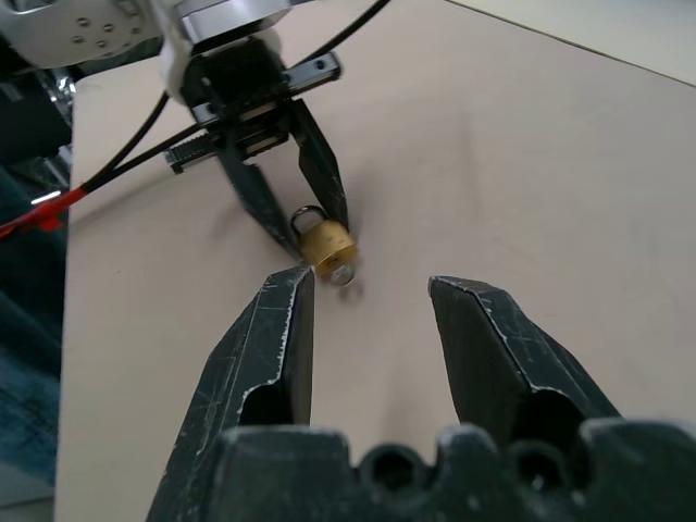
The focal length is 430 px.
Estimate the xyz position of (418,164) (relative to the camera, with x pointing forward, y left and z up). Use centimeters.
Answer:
(24.3, -4.2, 5.5)

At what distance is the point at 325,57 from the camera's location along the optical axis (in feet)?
0.719

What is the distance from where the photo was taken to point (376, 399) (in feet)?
0.511

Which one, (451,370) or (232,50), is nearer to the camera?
(451,370)

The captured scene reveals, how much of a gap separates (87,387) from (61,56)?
7.51 inches

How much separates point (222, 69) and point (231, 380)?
17.6cm

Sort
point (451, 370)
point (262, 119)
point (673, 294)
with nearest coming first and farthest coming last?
point (451, 370), point (673, 294), point (262, 119)

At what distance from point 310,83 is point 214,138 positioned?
0.183 feet

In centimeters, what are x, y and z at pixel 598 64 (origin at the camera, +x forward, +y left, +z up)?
(27.0, -16.1, 12.5)

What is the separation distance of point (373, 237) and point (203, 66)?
0.112 meters

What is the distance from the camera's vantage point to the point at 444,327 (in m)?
0.094

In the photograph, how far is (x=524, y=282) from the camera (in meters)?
0.182

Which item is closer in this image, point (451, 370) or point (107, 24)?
point (451, 370)

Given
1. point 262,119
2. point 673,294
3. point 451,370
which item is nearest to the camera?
point 451,370

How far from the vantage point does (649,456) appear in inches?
2.12

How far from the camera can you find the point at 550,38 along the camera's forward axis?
30.9cm

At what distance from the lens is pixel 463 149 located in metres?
0.245

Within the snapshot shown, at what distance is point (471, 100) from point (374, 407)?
0.208 m

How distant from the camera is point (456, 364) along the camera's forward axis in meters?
0.086

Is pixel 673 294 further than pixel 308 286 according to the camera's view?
Yes

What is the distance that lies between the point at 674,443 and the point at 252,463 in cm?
5.4

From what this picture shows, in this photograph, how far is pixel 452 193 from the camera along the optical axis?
225mm

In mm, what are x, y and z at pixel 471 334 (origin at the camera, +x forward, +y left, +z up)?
(77, -23, -13)
